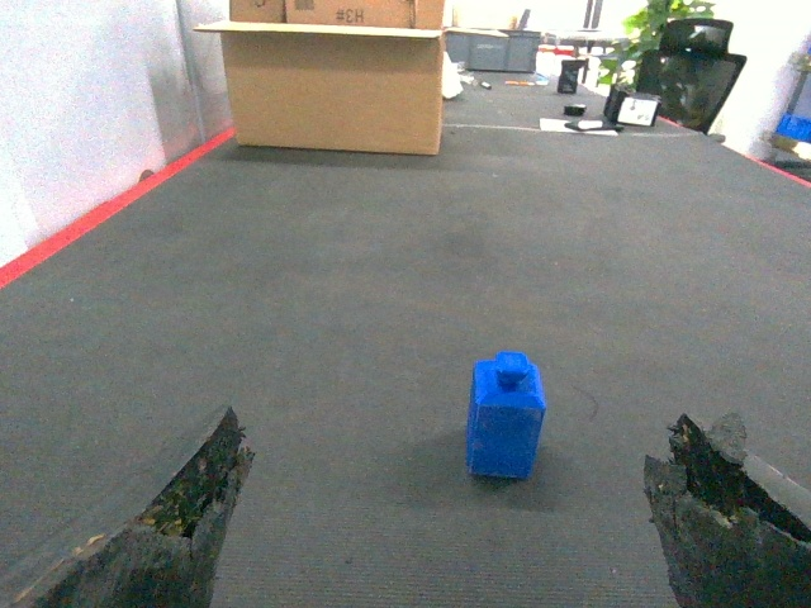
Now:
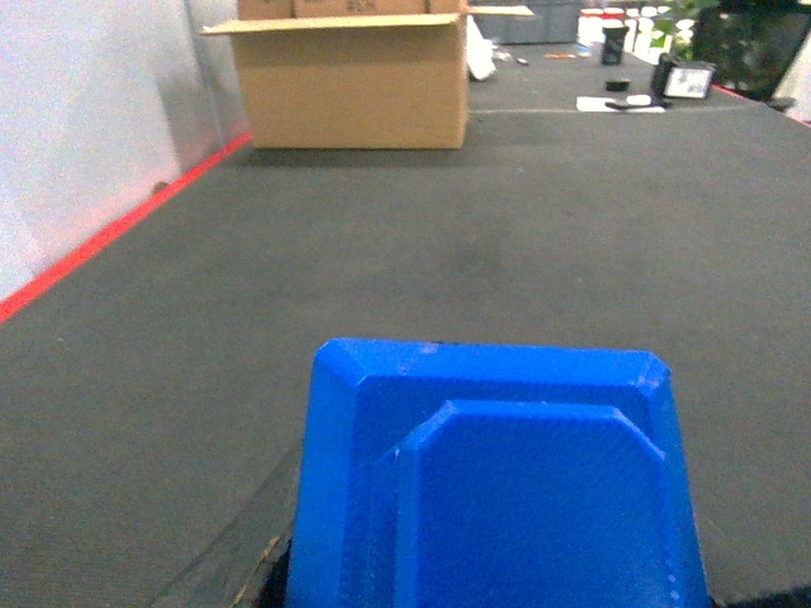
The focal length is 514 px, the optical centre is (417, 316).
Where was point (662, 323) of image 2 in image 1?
[629, 298]
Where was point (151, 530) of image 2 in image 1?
hidden
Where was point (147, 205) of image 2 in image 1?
[137, 190]
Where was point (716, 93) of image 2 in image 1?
[661, 122]
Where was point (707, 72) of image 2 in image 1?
[654, 103]
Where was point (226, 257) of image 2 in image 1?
[225, 236]
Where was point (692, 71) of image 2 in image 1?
[641, 101]
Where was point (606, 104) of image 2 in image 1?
[565, 125]
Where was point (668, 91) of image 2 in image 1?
[620, 117]
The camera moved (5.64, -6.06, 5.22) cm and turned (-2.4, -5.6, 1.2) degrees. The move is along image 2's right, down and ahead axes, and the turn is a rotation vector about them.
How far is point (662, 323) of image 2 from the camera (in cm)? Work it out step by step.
In image 1: (629, 298)
Lens distortion: small
With the camera's turn undone = (629, 298) rotated by (2.4, 5.6, -1.2) degrees = (690, 270)
Parallax in y = 270 - 323 = -53 px
Pixels from centre = 270 - 316 = -46 px
Depth = (focal length * move down - pixels from centre * move ahead) / parallax = (514 * (-6.06) - (-46) * 5.22) / (-53) = (-3114.84 - (-240.12)) / (-53) = -2874.72 / (-53) = 54.2 cm
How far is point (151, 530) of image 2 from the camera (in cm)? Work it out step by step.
In image 1: hidden, so can't triangulate
Depth ~ 35.4 cm
